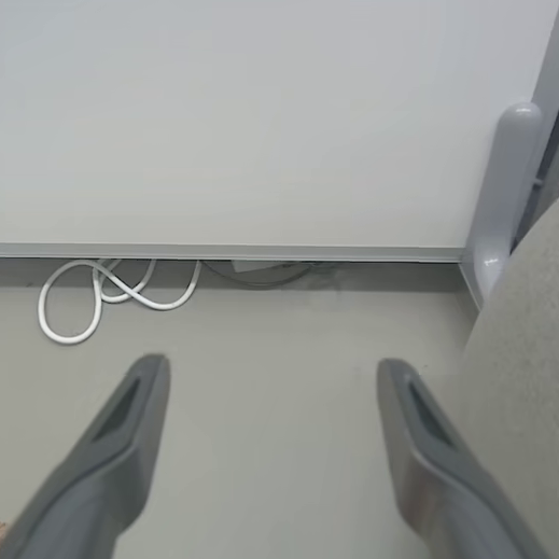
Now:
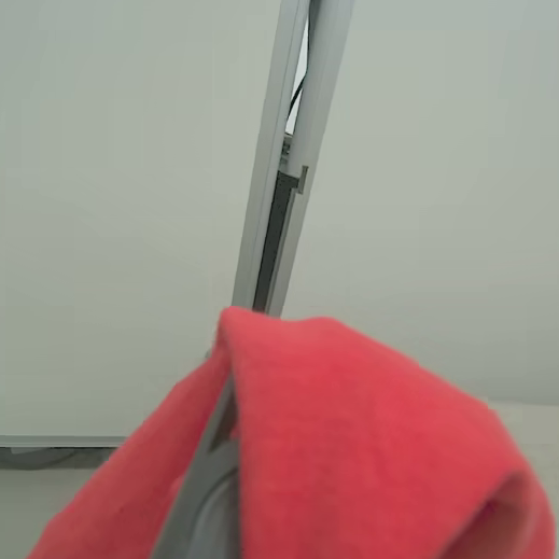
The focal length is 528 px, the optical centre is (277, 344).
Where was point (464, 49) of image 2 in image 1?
out of view
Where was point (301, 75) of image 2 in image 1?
out of view
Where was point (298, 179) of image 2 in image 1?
out of view
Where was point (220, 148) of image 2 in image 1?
out of view
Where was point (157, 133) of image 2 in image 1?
out of view
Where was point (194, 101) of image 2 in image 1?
out of view
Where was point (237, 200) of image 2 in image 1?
out of view
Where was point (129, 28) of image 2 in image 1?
out of view
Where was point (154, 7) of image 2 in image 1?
out of view
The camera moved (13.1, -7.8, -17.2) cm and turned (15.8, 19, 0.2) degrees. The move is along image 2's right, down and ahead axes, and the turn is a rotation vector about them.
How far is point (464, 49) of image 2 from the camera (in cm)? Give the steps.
Match in image 1: out of view, so can't triangulate
Estimated depth ≈ 62.2 cm
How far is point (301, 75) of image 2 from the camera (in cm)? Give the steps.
Match in image 1: out of view, so can't triangulate
Estimated depth ≈ 61.2 cm
